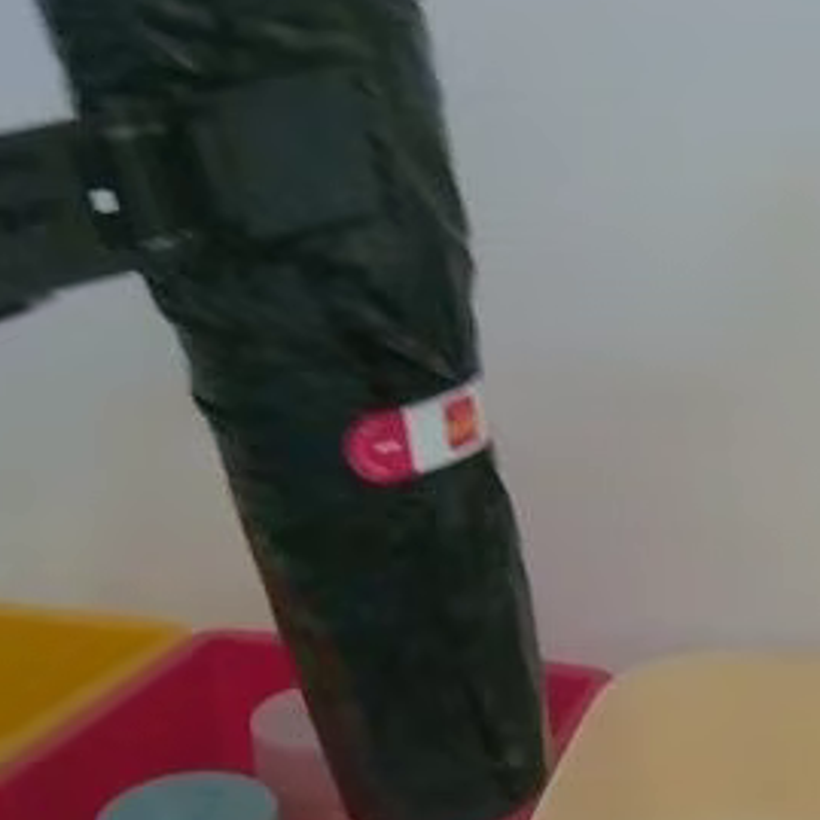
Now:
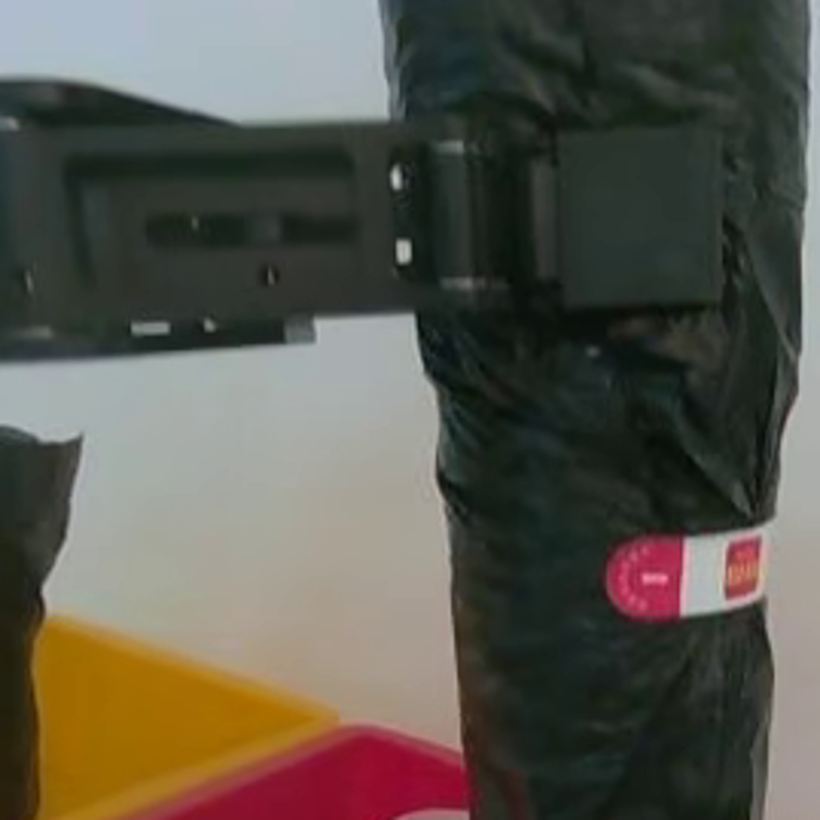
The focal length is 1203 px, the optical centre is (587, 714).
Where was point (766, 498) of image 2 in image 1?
[468, 358]
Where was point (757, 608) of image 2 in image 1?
[484, 452]
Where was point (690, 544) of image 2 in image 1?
[409, 412]
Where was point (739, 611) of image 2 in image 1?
[468, 458]
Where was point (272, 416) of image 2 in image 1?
[46, 351]
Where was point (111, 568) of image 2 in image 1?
out of view
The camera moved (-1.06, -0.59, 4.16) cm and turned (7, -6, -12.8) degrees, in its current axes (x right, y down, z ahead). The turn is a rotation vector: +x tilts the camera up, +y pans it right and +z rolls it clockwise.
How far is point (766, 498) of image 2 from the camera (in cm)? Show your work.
In image 1: (468, 358)
Lens distortion: small
With the camera's turn undone = (468, 358) rotated by (-7, 6, 12.8) degrees = (658, 509)
Parallax in x = 658 - 766 = -108 px
Pixels from centre = 658 - 587 = 71 px
Depth = (focal length * move right - pixels from centre * move ahead) / parallax = (1203 * (-1.06) - 71 * 4.16) / (-108) = (-1275.18 - 295.36) / (-108) = -1570.54 / (-108) = 14.5 cm
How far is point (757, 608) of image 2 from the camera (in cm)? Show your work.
In image 1: (484, 452)
Lens distortion: small
With the camera's turn undone = (484, 452) rotated by (-7, 6, 12.8) degrees = (653, 600)
Parallax in x = 653 - 757 = -104 px
Pixels from centre = 653 - 587 = 66 px
Depth = (focal length * move right - pixels from centre * move ahead) / parallax = (1203 * (-1.06) - 66 * 4.16) / (-104) = (-1275.18 - 274.56) / (-104) = -1549.74 / (-104) = 14.9 cm
